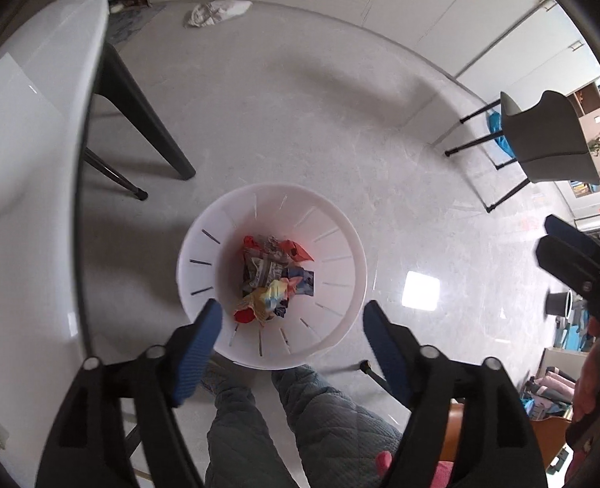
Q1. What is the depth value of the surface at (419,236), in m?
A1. Roughly 0.945 metres from the viewpoint.

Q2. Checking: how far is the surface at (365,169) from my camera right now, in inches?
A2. The depth is 36.5 inches.

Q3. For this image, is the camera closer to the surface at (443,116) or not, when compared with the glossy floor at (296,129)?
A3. Nope

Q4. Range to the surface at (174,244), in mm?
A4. The depth is 771 millimetres.

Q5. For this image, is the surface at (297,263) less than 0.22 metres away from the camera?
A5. Nope

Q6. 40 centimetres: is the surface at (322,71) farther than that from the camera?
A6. Yep

